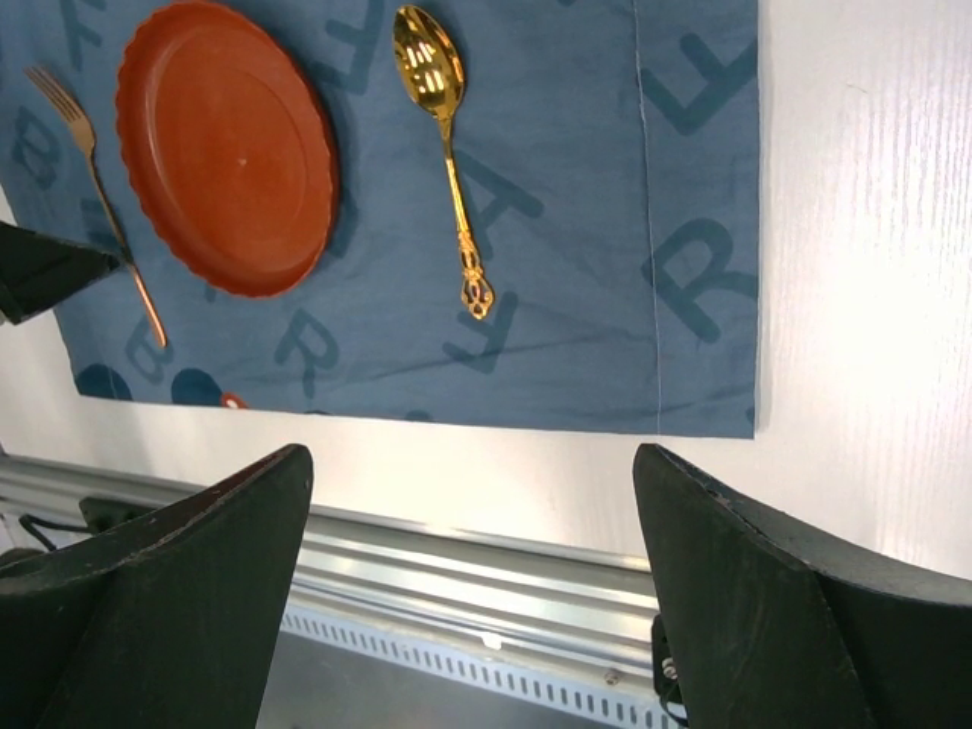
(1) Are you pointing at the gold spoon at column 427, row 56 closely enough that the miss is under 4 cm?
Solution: yes
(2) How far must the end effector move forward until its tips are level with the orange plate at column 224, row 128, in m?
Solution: 0.279
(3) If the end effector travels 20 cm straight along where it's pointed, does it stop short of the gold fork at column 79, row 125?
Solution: yes
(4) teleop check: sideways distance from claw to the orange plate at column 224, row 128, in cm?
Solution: 16.2 left
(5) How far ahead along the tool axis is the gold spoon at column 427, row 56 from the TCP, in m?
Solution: 0.225
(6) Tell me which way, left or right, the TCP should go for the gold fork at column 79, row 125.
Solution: left
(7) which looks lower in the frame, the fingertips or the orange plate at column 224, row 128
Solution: the fingertips
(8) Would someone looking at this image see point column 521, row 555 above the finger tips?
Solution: no
